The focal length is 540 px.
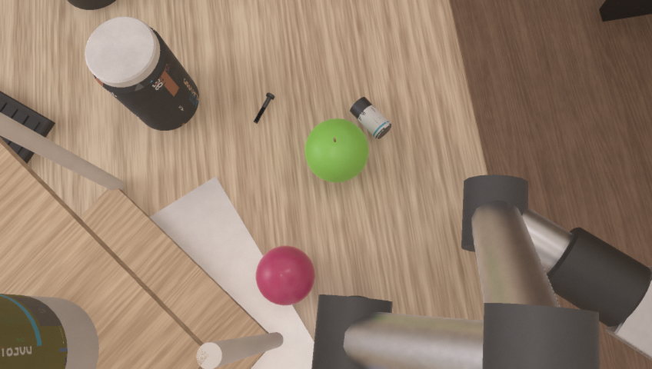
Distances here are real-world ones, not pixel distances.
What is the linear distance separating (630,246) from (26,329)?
1.401 m

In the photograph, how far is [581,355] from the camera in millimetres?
292

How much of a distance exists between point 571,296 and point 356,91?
349 millimetres

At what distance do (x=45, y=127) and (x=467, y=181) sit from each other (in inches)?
21.02

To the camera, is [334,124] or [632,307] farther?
[334,124]

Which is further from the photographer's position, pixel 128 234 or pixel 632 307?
pixel 128 234

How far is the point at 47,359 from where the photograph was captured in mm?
308

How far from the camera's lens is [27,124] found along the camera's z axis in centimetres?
69.8

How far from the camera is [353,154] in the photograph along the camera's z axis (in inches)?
23.90

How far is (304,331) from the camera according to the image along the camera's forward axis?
62.4 cm

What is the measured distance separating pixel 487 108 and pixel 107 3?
1.032 meters

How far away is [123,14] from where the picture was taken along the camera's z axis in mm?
746

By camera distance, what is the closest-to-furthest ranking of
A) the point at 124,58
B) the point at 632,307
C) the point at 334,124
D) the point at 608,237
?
1. the point at 632,307
2. the point at 124,58
3. the point at 334,124
4. the point at 608,237

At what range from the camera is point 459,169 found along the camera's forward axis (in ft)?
2.160

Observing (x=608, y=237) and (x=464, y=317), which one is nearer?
(x=464, y=317)

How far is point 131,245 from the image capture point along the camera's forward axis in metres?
0.651

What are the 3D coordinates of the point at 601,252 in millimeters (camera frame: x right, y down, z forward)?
(256, 63, 502)

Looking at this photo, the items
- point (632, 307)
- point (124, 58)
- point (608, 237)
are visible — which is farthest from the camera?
point (608, 237)

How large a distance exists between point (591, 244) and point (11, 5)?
80.2 centimetres

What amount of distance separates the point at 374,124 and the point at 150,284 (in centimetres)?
32.8

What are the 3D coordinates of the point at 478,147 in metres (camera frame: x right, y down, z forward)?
(0.187, -0.046, 0.663)

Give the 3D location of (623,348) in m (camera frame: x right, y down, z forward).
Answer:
(0.711, 0.393, 1.292)

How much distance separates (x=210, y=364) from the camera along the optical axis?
360 mm
